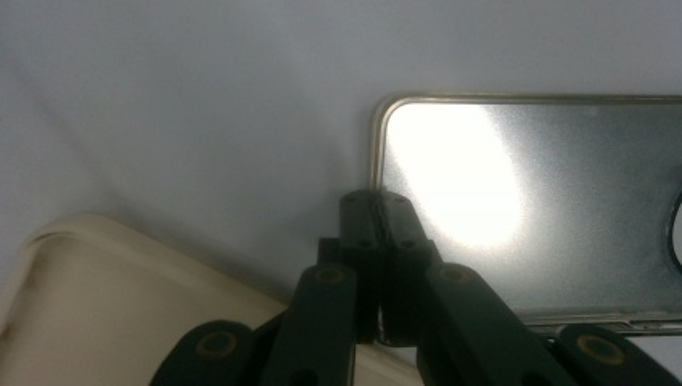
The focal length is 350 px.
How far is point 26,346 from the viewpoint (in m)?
0.111

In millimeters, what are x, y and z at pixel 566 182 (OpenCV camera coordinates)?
(75, -3, 115)

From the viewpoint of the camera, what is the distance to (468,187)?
4.44 inches

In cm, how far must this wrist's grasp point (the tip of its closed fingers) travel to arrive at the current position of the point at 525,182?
5.3

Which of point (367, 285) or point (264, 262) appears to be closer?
point (367, 285)

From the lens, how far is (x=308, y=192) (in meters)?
0.109

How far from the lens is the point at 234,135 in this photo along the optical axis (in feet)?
0.334

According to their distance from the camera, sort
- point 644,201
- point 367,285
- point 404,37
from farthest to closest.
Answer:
1. point 644,201
2. point 404,37
3. point 367,285

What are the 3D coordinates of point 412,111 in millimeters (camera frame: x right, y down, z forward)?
(21, -24, 104)

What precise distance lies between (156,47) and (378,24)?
0.061m

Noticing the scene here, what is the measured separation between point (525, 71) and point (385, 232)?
69 millimetres

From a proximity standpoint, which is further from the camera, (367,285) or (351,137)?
(351,137)

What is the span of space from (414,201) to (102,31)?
100 millimetres

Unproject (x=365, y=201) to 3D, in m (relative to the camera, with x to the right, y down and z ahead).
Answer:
(0.007, 0.002, 0.090)

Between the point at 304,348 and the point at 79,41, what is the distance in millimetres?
98

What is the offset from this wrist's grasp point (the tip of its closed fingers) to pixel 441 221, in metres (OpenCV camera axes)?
(0.024, 0.003, 0.003)

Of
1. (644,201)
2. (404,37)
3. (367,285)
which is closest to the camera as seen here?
(367,285)

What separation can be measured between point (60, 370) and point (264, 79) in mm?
116

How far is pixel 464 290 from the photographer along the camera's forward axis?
0.207ft

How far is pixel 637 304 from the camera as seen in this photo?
11.4 cm

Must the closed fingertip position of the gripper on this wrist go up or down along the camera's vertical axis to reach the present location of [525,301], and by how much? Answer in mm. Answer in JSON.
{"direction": "down", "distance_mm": 27}

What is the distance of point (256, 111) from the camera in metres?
0.101

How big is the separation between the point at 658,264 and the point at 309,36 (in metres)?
0.145

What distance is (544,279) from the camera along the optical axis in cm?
11.0

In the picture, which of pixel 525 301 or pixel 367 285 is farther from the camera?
pixel 525 301

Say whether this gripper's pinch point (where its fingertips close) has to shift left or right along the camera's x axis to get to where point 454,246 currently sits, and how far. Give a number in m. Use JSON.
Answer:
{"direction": "right", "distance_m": 0.030}

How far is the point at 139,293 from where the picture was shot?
11.0cm
